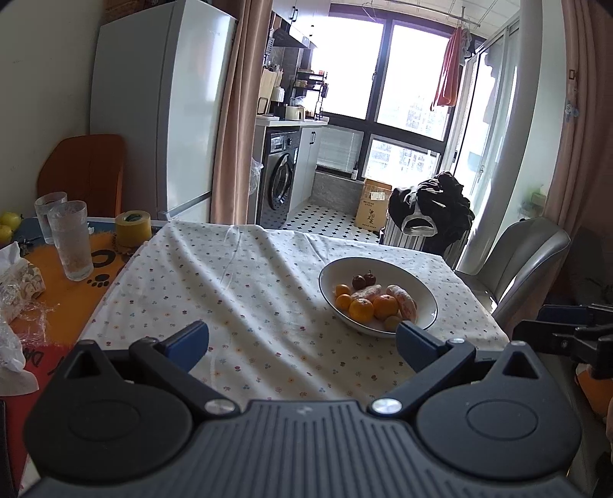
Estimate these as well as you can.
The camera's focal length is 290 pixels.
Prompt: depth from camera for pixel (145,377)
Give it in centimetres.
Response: 7.5 centimetres

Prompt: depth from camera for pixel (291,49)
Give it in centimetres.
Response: 241.1 centimetres

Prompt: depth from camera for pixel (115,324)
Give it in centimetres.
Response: 32.6 centimetres

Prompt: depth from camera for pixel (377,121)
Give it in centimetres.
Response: 260.3 centimetres

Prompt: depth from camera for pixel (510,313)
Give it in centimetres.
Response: 92.9 centimetres

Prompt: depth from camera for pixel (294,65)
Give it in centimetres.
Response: 247.8 centimetres

